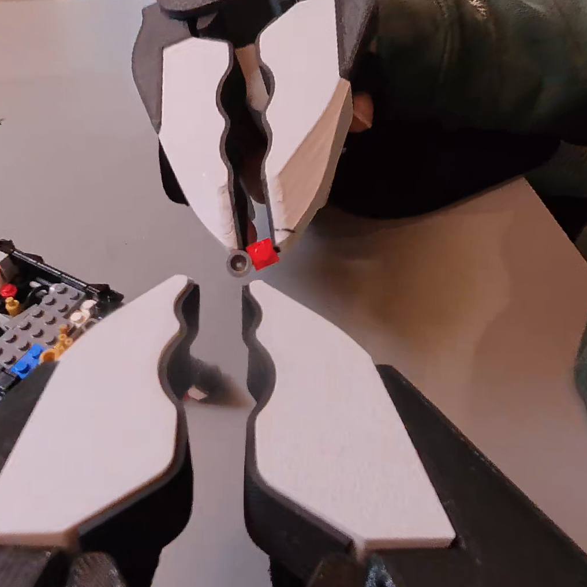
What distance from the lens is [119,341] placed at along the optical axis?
0.09 metres

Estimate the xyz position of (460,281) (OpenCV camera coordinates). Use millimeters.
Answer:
(83, -4, 260)

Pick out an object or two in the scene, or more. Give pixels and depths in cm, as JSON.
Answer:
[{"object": "dark green sweatshirt sleeve", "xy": [557, 46], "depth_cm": 30.1}]

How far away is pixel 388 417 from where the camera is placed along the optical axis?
8.4 centimetres

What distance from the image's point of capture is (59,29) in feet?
1.50

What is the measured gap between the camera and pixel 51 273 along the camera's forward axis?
0.678ft

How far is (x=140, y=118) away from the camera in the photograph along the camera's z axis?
352 mm

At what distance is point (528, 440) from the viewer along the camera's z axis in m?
0.20

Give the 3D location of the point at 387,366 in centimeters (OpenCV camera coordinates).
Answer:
(1.8, 1.5, 9.8)

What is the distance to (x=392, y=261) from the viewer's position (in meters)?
0.27

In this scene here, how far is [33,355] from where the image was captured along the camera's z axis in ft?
0.58
